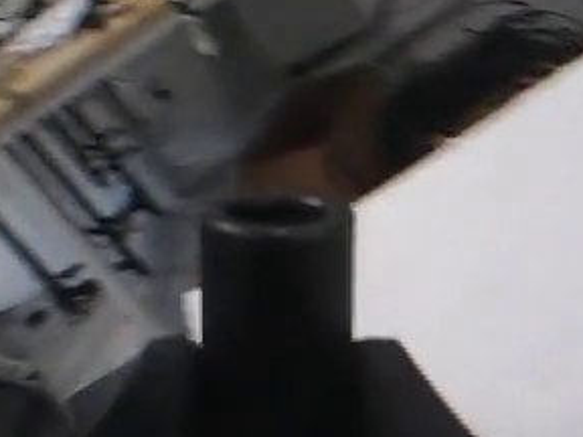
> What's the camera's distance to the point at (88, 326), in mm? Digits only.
2785
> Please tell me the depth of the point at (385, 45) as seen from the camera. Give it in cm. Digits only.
312.0
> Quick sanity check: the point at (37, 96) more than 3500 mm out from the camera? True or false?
false
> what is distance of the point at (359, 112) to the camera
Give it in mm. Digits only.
2305
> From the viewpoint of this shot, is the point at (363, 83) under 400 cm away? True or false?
true
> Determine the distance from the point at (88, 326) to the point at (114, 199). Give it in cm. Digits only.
36.8
